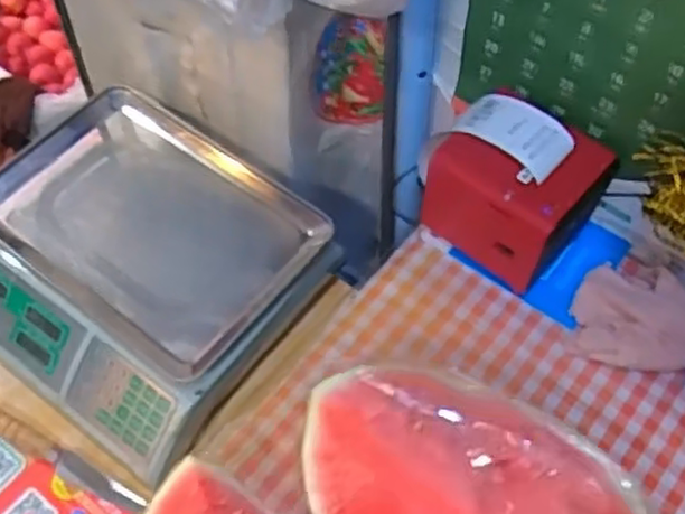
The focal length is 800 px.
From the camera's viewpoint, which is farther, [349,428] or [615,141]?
[615,141]

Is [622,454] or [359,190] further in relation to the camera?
[359,190]

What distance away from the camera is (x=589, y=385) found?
69.9 cm

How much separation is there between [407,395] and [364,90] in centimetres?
42.1

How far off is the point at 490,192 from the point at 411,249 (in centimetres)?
13.3

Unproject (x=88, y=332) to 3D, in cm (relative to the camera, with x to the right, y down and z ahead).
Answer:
(-25.5, 7.5, 80.3)

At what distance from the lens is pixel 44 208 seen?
0.847 m

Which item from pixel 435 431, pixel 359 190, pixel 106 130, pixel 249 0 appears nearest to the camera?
pixel 435 431

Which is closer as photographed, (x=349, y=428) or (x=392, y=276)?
(x=349, y=428)

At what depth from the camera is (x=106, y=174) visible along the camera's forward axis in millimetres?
871

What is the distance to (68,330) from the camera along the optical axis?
2.679ft

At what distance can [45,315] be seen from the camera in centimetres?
83.3

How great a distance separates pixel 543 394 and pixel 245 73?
1.430ft

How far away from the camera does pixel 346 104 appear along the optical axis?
0.919 m

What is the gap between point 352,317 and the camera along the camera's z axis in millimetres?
734

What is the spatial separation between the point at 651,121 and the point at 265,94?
376 mm

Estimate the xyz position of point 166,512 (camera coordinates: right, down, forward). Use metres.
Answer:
(-0.120, 0.173, 0.543)

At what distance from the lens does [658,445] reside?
669 mm

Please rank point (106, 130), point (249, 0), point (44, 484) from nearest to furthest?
point (249, 0)
point (44, 484)
point (106, 130)

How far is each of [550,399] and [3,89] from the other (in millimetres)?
884

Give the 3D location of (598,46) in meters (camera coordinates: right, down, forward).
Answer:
(0.209, -0.172, 0.663)

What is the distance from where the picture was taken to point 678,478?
65.7cm

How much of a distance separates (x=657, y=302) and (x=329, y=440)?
1.067 ft
